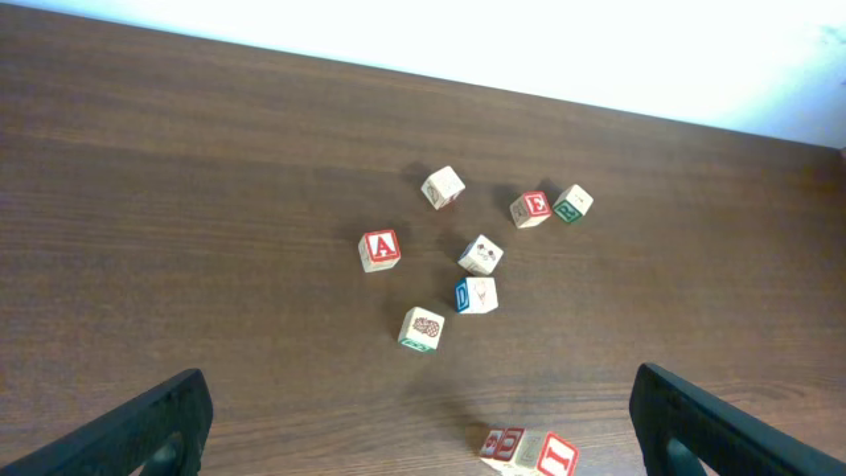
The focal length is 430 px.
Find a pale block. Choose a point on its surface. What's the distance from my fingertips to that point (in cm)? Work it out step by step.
Where the fingertips would meet: at (419, 391), depth ≈ 9.5 cm
Pale block: at (480, 258), depth ≈ 43.7 cm
Ahead = object depth − fingertip depth = 43.7 − 9.5 = 34.2 cm
Right of the fingertips ≈ 5.8 cm
Down from the fingertips ≈ -1.4 cm
Total distance = √(ahead² + right² + down²) = √(34.2² + 5.8² + (-1.4)²) = 34.7 cm
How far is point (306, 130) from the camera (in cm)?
46.5
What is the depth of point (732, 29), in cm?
52.6
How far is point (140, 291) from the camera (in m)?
0.354
